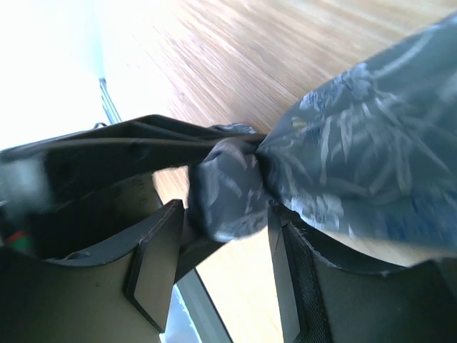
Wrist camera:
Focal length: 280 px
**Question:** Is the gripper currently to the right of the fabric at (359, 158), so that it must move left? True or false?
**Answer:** false

